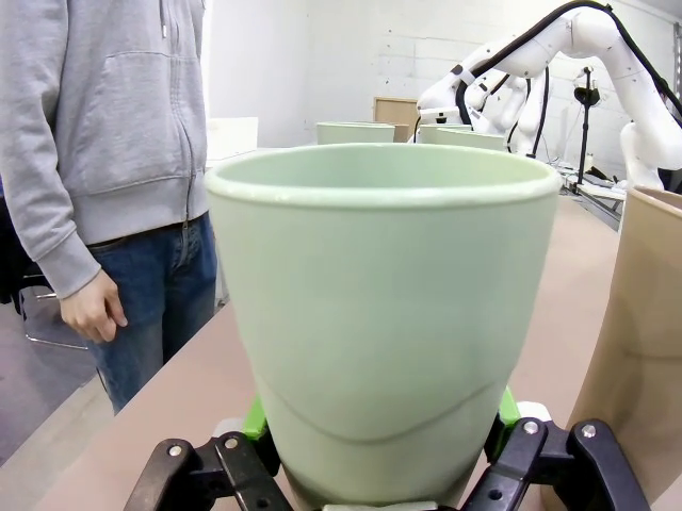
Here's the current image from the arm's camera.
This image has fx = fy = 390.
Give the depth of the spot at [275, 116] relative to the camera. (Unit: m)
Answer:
about 2.790 meters
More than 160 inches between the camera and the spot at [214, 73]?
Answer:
no
